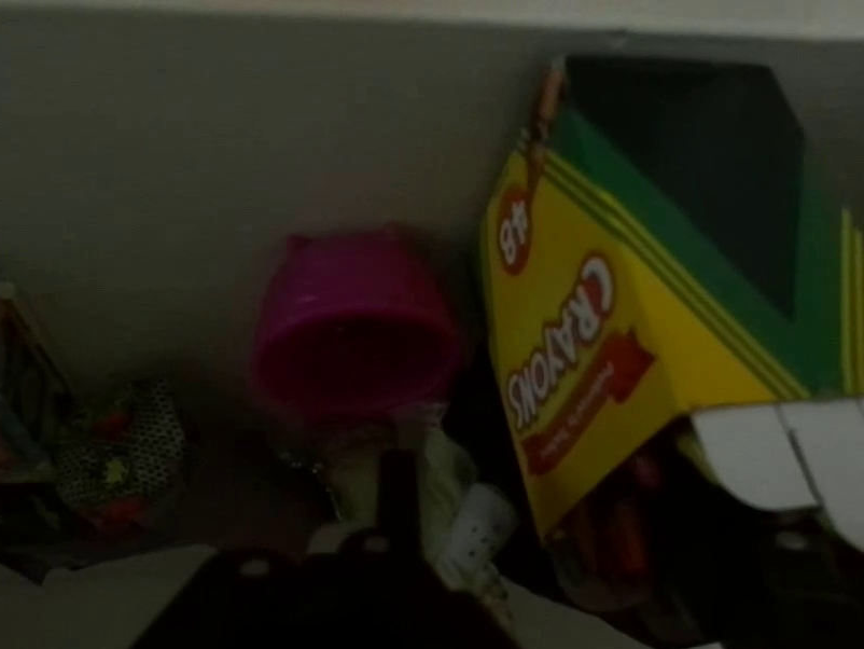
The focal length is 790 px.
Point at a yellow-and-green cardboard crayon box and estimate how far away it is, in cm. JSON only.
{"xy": [688, 294], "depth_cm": 14.5}
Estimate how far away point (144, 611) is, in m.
0.47
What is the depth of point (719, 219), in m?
0.15
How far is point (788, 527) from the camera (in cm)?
12.5
